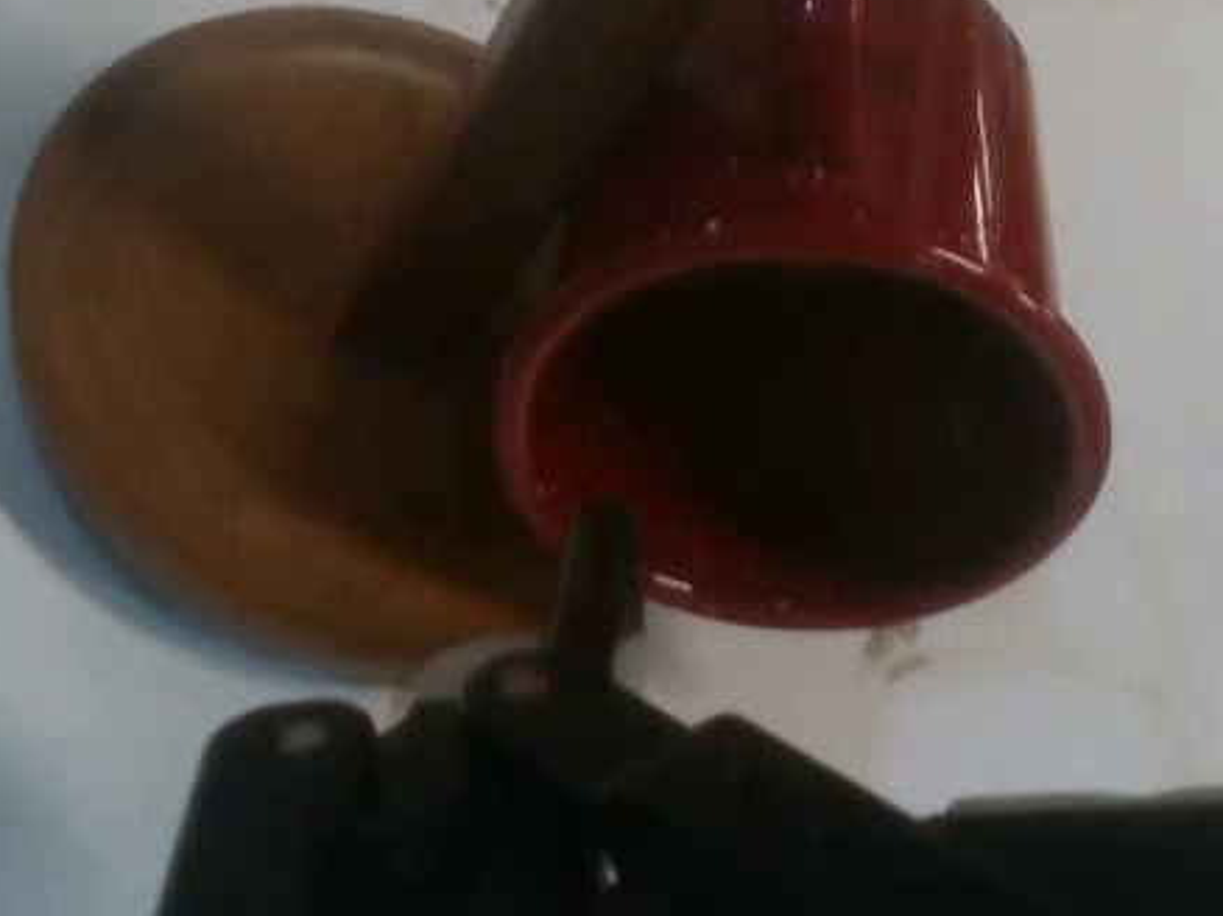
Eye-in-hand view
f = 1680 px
- Edge to edge, how wide is the mug at pixel (920, 219)?
- 0.091 m.
- what is distance of the mug at pixel (920, 219) to the camera
- 0.243 m.
